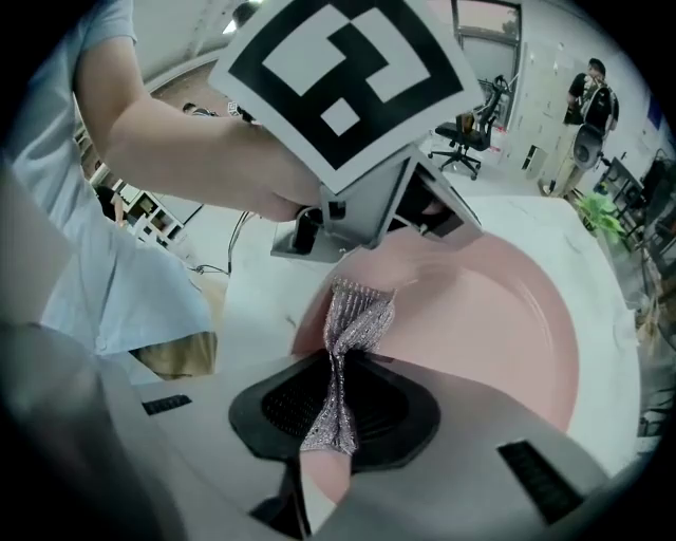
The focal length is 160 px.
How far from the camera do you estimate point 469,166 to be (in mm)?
1304

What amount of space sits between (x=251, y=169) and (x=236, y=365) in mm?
174

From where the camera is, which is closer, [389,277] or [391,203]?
[391,203]

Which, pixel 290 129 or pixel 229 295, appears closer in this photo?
pixel 290 129

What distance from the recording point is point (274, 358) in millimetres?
129

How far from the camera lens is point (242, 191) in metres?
0.094

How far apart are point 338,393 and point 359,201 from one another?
0.107m

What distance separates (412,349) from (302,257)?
12.2 centimetres

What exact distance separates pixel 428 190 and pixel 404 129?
55 mm

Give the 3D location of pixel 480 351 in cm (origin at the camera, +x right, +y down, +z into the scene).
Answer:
(11.9, 6.7, 10.1)

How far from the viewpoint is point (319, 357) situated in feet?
0.254

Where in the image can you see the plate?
(508, 316)

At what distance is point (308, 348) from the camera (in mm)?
108

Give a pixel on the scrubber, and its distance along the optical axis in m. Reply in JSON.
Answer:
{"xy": [354, 316], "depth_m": 0.101}

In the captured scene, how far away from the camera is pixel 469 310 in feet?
0.390

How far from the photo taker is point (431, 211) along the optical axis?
10.5cm

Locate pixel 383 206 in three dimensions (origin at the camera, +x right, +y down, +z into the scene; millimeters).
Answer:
(24, -35, 80)

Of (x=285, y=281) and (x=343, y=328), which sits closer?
(x=343, y=328)

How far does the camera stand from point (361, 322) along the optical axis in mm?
96
